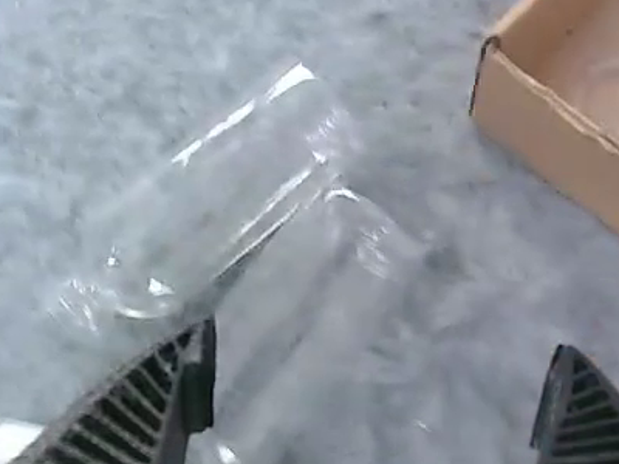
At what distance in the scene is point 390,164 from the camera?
26.3cm

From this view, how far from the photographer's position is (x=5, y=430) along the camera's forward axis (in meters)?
0.243

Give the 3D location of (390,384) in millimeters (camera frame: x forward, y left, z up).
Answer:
(235, -27, -51)

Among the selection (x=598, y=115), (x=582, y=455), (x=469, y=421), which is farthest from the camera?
(x=598, y=115)

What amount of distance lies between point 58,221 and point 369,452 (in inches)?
5.74

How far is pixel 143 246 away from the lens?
26.2cm

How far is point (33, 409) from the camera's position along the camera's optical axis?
0.245m

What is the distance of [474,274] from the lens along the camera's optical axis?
247 mm

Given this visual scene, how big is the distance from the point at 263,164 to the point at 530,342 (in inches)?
4.56

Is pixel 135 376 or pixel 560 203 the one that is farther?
pixel 560 203

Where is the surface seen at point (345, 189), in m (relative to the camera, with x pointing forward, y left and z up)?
(0.262, -0.014, 0.016)

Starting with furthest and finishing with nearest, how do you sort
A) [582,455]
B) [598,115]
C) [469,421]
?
[598,115] → [469,421] → [582,455]

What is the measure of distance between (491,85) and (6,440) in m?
0.210

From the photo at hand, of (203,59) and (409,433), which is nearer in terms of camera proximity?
(409,433)

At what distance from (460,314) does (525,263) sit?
3.0cm

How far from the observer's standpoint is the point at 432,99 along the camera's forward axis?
27.1 cm

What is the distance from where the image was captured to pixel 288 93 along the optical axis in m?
0.279

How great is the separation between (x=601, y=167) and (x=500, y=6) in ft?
0.293

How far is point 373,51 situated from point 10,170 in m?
0.155

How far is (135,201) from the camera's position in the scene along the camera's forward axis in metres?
0.269

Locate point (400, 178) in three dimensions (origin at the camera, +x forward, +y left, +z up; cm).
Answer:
(26.1, -3.4, 2.0)

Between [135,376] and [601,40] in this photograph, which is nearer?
[135,376]

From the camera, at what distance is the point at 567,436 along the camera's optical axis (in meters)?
0.104
